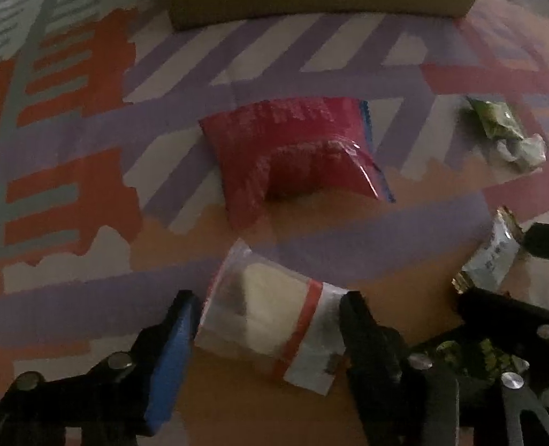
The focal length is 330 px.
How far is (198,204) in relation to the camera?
139mm

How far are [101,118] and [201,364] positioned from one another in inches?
5.16

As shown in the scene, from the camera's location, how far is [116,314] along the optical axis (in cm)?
12.1

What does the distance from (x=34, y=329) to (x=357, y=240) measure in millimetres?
152

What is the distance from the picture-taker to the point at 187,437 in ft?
0.35

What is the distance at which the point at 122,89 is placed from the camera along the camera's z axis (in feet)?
0.52

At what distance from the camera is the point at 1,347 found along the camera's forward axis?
0.11 meters

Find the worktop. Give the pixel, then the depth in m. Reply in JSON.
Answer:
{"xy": [58, 185], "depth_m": 0.137}

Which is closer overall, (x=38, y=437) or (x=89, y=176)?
(x=38, y=437)

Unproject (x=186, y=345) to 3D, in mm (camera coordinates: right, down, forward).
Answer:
(-29, 41, 100)

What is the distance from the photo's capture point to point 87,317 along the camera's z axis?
0.391 feet

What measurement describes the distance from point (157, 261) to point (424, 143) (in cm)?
14.2

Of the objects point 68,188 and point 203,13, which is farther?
point 203,13

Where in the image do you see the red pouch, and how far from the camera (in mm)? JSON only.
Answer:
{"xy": [294, 152], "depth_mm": 116}

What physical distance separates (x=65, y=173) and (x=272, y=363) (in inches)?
5.18

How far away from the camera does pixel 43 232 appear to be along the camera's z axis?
0.423 ft

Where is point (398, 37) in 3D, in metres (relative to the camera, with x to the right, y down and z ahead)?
(0.084, -0.124, 0.185)

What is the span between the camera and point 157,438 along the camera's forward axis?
0.348 ft

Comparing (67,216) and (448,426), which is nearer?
(448,426)
